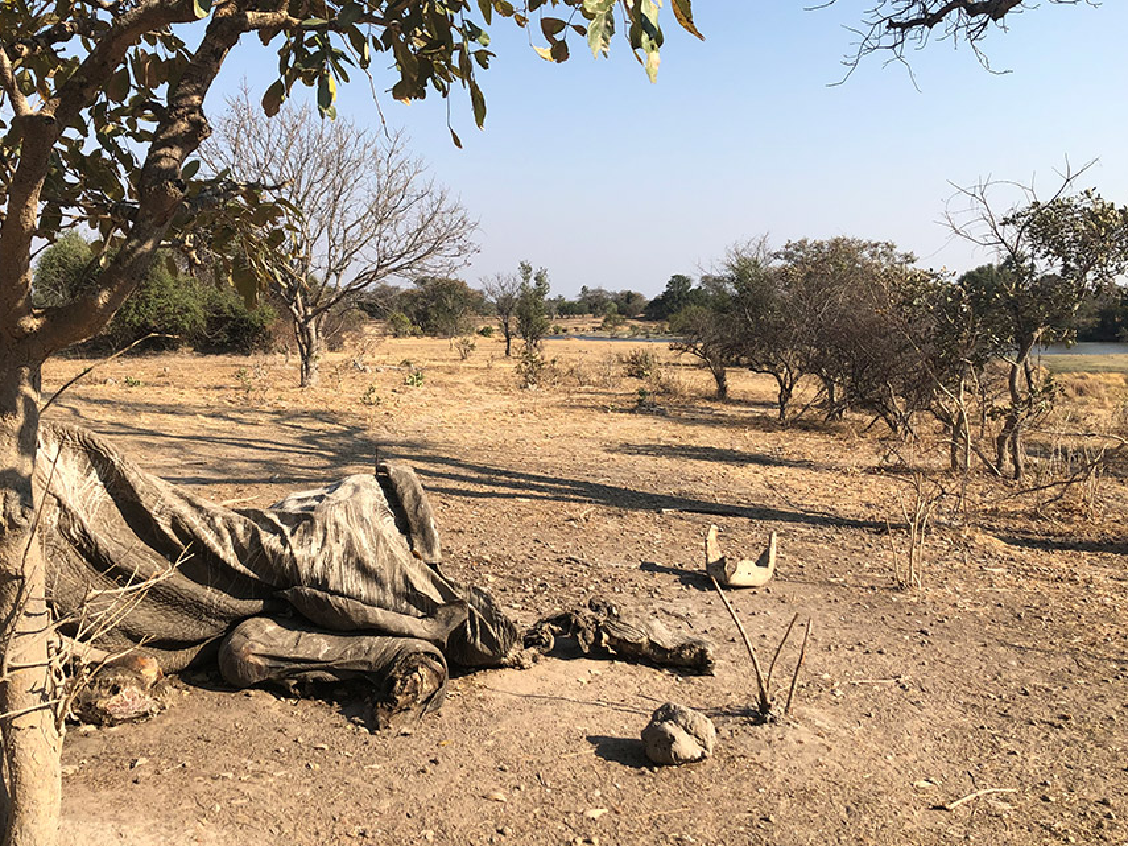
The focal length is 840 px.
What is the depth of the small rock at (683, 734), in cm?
332.9
